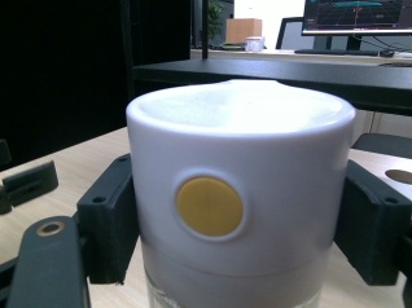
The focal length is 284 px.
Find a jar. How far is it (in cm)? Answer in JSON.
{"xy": [241, 146], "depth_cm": 5.4}
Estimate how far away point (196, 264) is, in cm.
6.6
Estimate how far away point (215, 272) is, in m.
0.065
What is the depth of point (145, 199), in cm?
7.0
